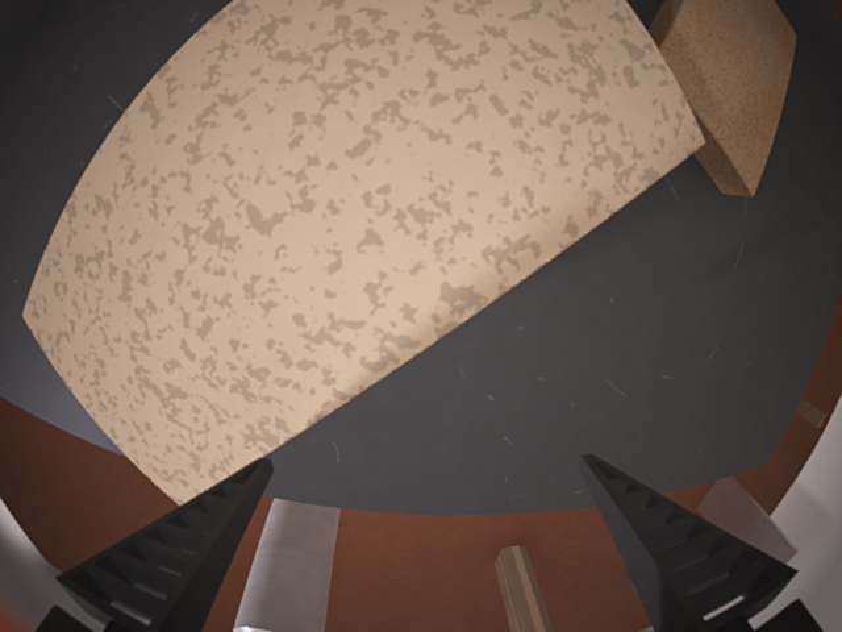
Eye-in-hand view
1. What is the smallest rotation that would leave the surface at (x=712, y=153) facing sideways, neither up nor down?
0 deg
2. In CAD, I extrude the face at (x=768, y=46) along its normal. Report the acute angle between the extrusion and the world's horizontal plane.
90 deg
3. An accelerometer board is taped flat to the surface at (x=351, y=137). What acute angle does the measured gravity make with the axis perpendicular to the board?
0 deg
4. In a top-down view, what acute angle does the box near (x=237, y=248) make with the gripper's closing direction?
35 deg
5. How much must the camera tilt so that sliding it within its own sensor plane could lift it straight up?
71 deg
